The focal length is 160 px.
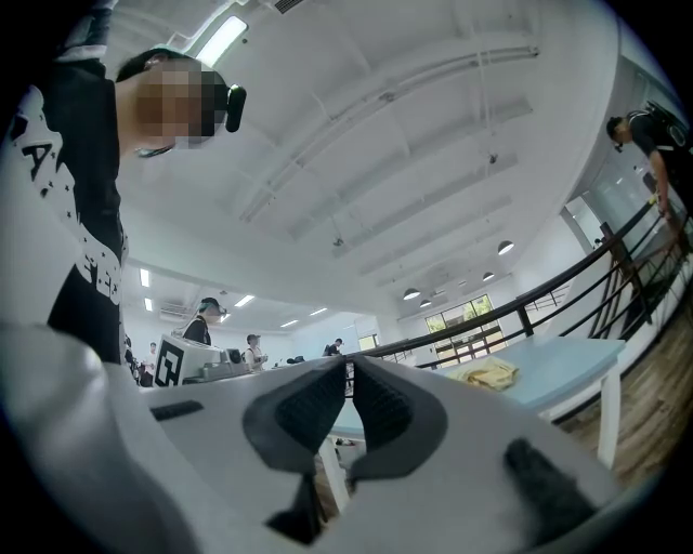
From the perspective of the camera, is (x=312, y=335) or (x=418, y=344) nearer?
(x=418, y=344)

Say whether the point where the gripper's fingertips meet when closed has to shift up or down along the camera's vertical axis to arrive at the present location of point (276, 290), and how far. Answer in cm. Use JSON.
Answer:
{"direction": "down", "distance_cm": 17.9}

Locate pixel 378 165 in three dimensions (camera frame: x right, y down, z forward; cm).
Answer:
(50.1, -199.4, 253.1)

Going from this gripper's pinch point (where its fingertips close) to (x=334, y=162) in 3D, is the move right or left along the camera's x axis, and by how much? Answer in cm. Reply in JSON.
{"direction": "left", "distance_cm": 25.2}

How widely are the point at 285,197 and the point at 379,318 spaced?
516.9cm

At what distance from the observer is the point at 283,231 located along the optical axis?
342.5cm

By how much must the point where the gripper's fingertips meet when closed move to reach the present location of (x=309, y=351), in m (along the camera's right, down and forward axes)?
(-1.558, 2.759, 5.770)

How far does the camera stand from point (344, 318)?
6546mm

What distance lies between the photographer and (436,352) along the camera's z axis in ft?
21.486

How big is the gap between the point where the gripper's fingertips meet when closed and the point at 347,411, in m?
0.856

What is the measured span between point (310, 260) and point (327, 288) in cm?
83.8

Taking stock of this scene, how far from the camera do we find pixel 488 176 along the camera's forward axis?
9.261ft

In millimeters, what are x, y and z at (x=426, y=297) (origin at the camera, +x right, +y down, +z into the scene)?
(3316, 833, 6737)

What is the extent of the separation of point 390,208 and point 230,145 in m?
3.309

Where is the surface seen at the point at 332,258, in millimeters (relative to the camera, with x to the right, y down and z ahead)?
(-494, -579, 4718)

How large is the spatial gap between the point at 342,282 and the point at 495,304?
6.171 meters

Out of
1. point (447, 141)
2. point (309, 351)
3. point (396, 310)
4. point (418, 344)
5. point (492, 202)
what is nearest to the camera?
point (418, 344)

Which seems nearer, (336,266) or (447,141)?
(447,141)

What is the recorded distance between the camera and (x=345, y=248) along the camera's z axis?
4524mm

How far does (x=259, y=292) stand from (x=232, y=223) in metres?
1.316

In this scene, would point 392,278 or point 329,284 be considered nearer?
point 329,284

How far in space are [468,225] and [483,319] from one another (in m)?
4.659

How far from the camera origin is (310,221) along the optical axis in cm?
336.3

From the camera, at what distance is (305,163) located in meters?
2.042

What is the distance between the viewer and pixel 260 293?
2566 mm

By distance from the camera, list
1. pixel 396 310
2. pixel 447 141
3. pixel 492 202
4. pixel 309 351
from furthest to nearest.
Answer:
pixel 396 310 > pixel 309 351 > pixel 492 202 > pixel 447 141

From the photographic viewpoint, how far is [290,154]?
1848mm
